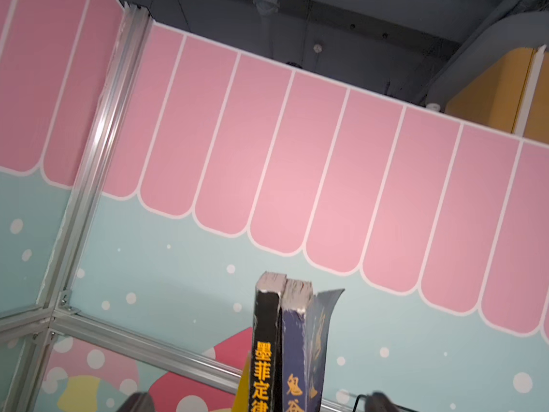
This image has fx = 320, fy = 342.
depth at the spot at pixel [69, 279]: 54.8 cm
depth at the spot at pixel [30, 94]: 42.1 cm
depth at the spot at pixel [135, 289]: 56.2 cm
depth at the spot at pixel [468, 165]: 59.8 cm
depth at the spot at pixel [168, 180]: 58.3 cm
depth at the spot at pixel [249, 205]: 58.4 cm
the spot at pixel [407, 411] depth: 54.4 cm
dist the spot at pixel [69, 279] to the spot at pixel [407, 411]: 62.5 cm
